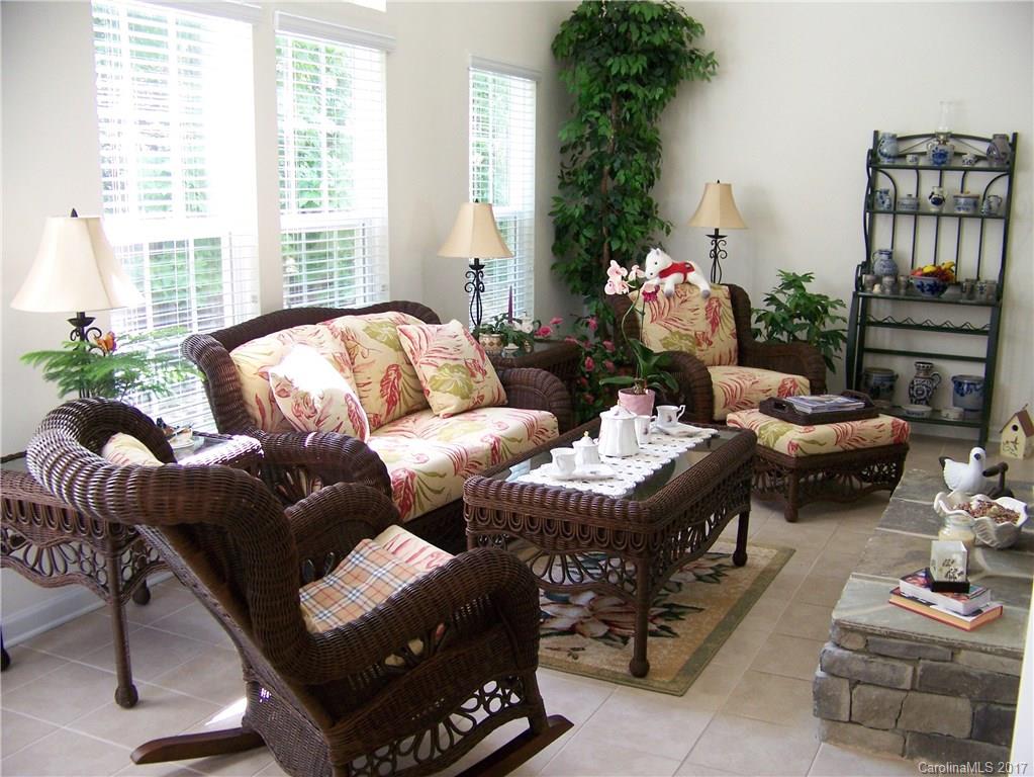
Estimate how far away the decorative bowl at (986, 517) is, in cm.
336.8
